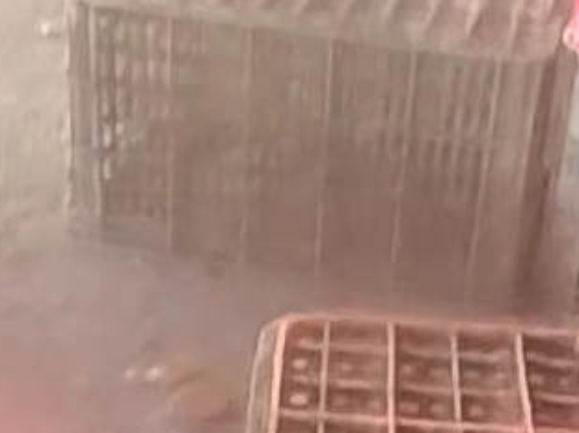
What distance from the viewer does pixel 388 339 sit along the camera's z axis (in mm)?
894

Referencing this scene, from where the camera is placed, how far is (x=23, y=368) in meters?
1.36

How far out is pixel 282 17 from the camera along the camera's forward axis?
1.33 metres

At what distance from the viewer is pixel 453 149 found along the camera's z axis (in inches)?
54.32

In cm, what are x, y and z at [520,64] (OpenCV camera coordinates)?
(21.6, -14.2, 133.1)

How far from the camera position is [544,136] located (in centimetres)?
138.5

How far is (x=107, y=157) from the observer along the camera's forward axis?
146.9 centimetres

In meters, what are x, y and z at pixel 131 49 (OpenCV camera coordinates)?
(-0.154, -0.163, 1.394)

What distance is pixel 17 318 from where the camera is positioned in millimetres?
1366

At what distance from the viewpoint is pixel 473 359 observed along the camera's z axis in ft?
2.95

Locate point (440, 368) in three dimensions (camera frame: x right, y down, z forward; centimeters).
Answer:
(9.6, 9.7, 88.9)

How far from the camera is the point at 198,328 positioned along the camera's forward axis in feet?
4.73
